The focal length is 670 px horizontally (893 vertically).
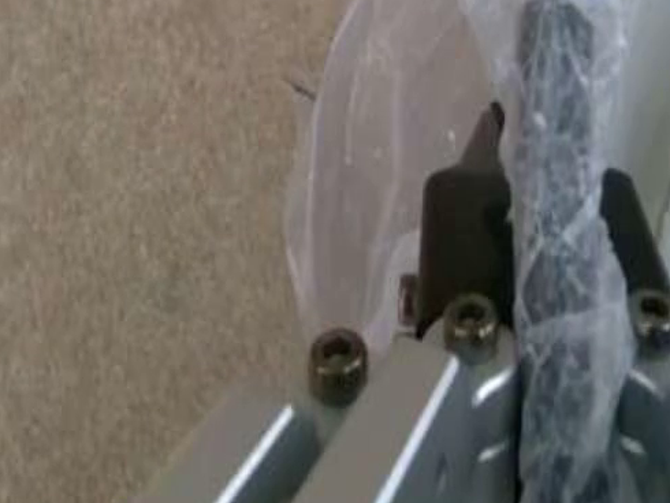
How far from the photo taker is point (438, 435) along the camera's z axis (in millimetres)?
84

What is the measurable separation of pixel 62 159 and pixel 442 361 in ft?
0.980

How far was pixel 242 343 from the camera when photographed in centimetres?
33.1

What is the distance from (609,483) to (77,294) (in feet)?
0.948

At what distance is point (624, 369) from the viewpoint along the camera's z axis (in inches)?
3.62

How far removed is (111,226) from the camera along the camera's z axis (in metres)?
0.342

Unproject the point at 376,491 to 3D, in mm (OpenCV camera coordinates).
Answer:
(5, 19, 74)

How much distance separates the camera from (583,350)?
9.1 cm

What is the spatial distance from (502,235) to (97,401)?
0.262m

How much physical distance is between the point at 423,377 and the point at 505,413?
0.017 meters

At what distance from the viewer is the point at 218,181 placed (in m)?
0.343

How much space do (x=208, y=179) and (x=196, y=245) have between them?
2.5cm

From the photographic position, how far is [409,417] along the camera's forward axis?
0.082m

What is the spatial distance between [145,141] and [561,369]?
28.7 cm

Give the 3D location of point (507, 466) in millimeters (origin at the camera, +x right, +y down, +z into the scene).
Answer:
(26, 24, 99)

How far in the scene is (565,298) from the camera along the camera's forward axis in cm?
9.2

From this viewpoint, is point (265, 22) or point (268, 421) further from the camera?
point (265, 22)

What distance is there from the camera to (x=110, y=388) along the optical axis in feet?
1.090

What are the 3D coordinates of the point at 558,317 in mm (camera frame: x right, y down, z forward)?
(31, 7, 92)

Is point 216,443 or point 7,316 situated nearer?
point 216,443
